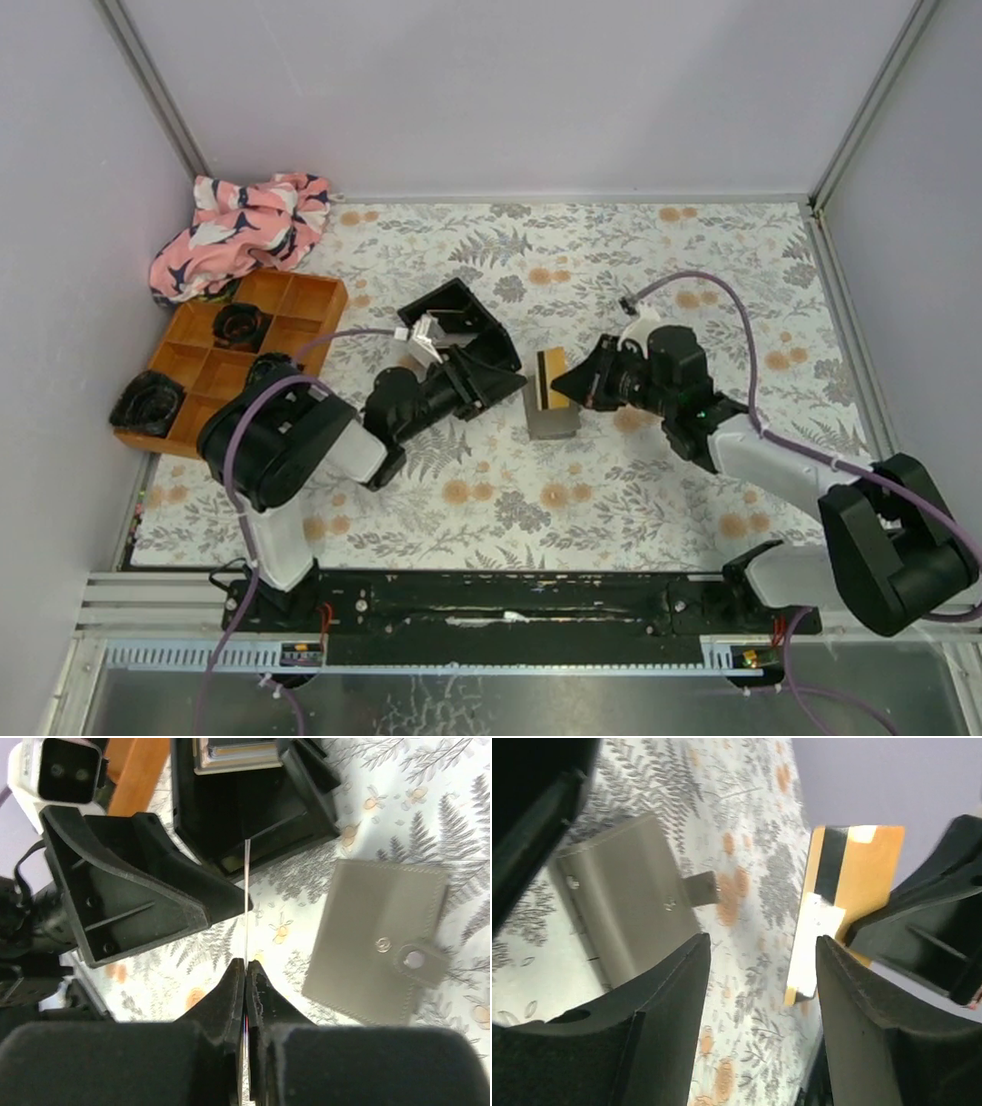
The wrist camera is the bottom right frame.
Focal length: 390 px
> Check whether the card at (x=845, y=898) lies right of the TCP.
yes
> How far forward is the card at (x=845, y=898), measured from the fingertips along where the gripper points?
Estimated 28 millimetres.
